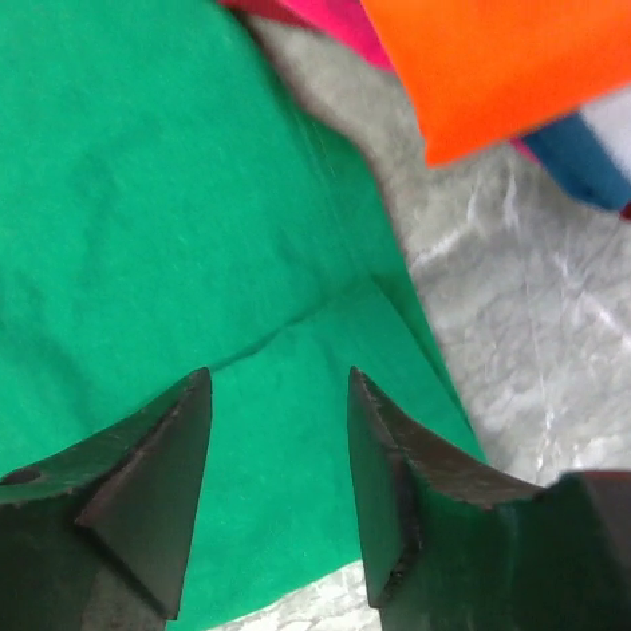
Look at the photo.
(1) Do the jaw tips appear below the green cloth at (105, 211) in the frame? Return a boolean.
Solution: True
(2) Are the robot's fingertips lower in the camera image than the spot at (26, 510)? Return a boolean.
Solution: False
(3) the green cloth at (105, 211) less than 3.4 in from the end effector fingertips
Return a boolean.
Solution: False
